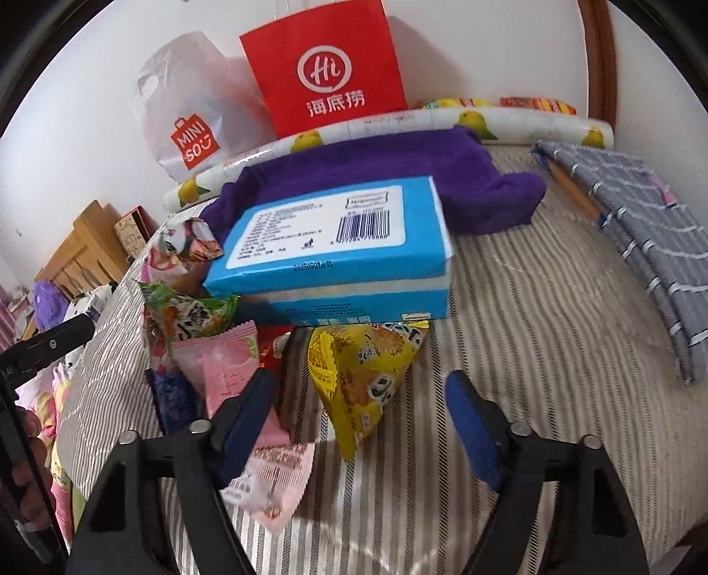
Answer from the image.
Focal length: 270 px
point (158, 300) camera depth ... 0.138 m
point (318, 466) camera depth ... 0.126 m
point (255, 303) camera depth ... 0.171 m
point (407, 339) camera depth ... 0.140 m
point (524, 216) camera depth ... 0.198 m
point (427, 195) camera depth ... 0.159 m
